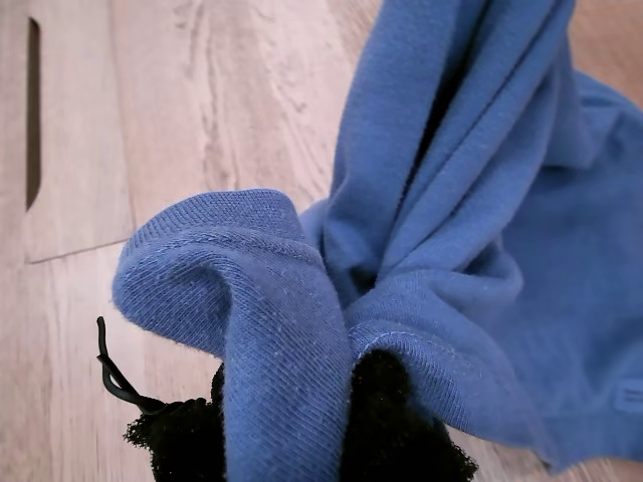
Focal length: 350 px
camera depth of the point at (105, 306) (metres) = 0.259
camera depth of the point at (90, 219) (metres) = 0.277
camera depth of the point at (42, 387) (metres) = 0.249
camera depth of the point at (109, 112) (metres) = 0.306
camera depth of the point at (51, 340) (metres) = 0.257
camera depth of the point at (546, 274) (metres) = 0.220
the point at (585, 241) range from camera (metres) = 0.223
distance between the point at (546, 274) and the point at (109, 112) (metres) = 0.363
